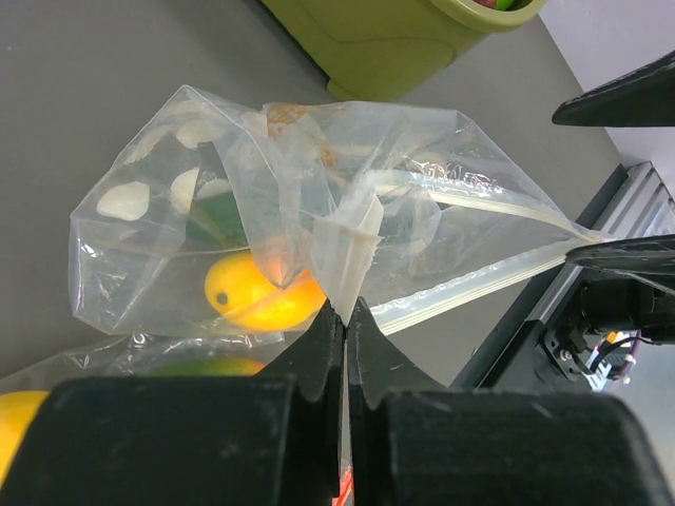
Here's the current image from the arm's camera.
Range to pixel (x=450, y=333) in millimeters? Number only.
416
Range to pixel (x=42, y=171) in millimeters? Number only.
279
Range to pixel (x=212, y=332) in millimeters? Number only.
288
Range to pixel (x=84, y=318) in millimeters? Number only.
274
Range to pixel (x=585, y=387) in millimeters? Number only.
490
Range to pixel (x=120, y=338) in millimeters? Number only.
279
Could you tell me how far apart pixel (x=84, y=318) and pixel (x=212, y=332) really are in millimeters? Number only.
84
